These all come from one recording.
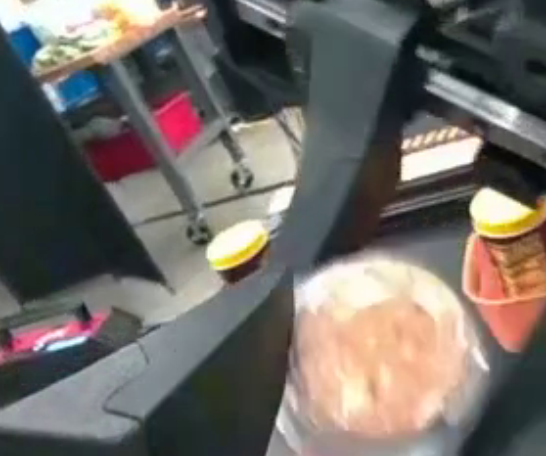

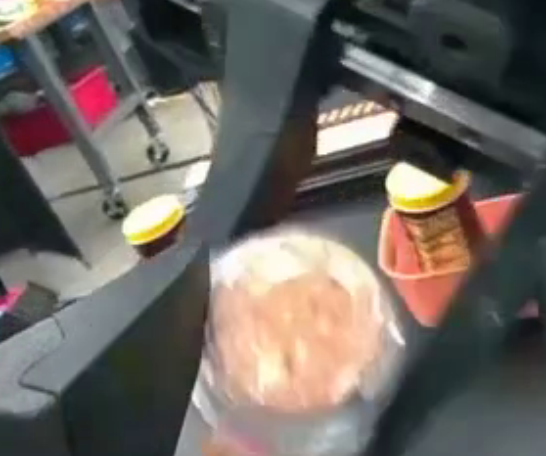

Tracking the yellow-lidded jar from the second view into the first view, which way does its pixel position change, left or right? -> right
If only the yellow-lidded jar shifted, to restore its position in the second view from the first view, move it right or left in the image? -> left
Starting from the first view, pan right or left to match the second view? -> right
